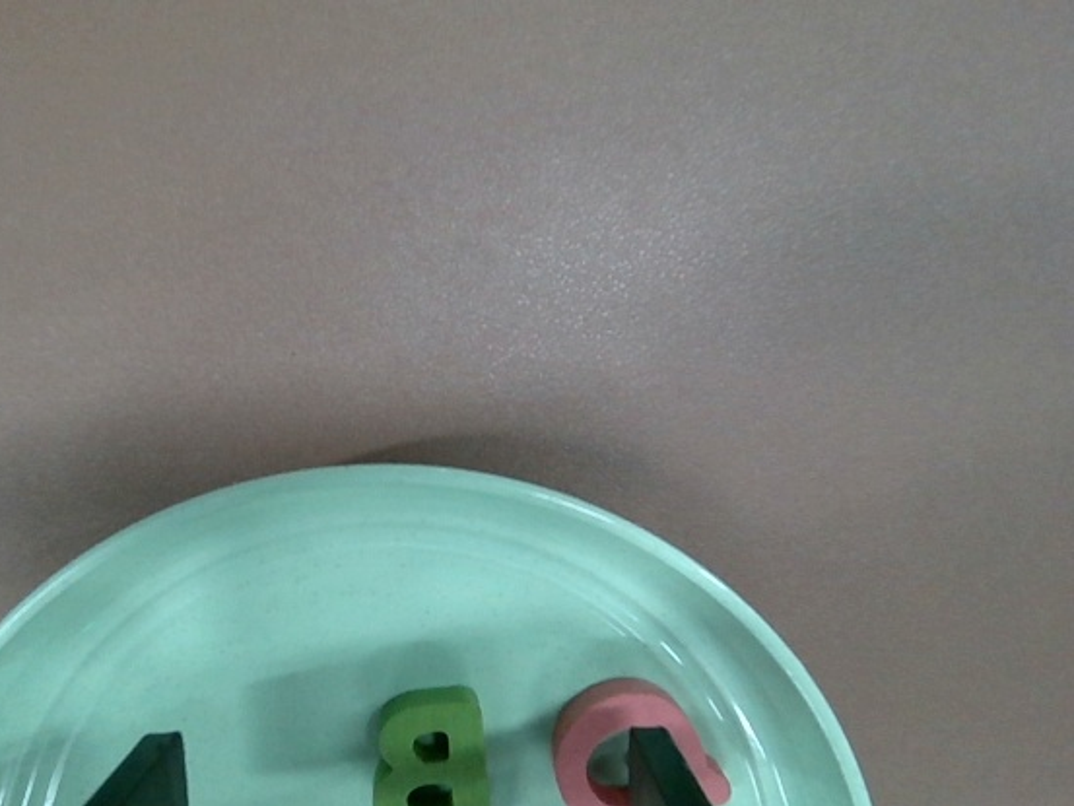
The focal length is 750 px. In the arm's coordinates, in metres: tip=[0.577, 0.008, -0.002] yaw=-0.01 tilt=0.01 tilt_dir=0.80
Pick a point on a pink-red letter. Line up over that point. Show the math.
Pink-red letter: pixel (608, 762)
Spot straight below the gripper: (407, 742)
Gap right in the image ≈ 0.045 m
Gap up in the image ≈ -0.006 m
Image right, in the arm's axes = (cos(yaw), sin(yaw)) = (cos(-0.01), sin(-0.01)) = (1.000, -0.010)
Image up, in the arm's axes = (-sin(yaw), cos(yaw)) = (0.010, 1.000)
Move = gap right × image right + gap up × image up = 0.045 × (1.000, -0.010) + (-0.006) × (0.010, 1.000) = (0.045, -0.006) m
Target = tip + move = (0.577, 0.008) + (0.045, -0.006) = (0.622, 0.002) m
Length of the move = √(0.045² + (-0.006)²) = 0.045 m
Already lined up (within 0.02 m)? 0.045 ≥ 0.02, so no
